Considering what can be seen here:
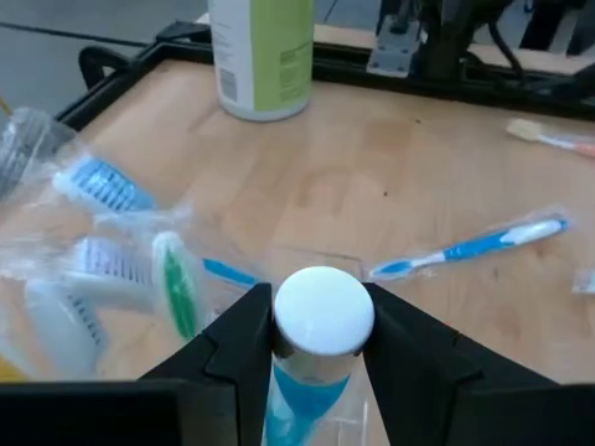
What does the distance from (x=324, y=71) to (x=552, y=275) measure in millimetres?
340

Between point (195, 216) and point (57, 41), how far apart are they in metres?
2.941

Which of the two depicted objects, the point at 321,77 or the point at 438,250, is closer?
the point at 438,250

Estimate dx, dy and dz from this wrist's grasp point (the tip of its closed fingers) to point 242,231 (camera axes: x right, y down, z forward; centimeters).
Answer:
(-5.1, -1.3, 22.4)

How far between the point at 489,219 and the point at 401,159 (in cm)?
10.3

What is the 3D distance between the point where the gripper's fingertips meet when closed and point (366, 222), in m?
0.242

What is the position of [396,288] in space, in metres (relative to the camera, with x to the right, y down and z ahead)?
(0.072, 0.048, 0.298)

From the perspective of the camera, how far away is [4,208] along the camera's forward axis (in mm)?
343

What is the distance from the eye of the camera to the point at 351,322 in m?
0.088

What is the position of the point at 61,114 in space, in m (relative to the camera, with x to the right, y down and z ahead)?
(-0.255, -0.117, 0.419)

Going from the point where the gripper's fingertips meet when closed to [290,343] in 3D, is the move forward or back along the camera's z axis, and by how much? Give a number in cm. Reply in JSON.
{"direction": "back", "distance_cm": 2.5}

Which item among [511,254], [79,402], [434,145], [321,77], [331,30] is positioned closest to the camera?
[79,402]

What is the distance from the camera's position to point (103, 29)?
2726mm

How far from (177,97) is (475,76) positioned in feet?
1.172

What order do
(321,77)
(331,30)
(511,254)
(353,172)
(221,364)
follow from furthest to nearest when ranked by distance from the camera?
1. (331,30)
2. (321,77)
3. (353,172)
4. (511,254)
5. (221,364)

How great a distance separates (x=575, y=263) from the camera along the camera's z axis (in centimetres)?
31.9

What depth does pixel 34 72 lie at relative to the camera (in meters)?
2.287

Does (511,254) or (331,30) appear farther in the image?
(331,30)

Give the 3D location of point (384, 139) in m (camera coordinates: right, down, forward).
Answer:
(0.091, -0.088, 0.428)

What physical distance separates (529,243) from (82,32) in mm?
3160

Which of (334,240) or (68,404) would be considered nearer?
(68,404)

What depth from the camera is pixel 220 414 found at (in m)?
0.051

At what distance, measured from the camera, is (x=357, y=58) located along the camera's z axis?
1.736ft

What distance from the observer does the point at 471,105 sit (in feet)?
1.568

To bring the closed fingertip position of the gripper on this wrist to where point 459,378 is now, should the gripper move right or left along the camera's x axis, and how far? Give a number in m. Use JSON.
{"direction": "right", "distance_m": 0.019}

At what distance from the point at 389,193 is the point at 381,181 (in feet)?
0.060

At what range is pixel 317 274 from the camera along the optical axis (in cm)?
9.6
